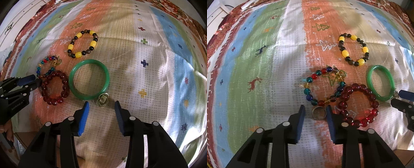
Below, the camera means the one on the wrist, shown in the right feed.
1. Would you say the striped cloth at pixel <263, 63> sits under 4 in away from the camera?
No
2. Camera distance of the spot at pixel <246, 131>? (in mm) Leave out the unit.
106
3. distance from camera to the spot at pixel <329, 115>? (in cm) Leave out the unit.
9.7
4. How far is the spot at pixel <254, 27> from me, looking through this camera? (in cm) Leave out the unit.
21.0
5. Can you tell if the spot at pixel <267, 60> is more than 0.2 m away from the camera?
No
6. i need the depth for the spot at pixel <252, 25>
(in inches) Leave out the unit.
8.7
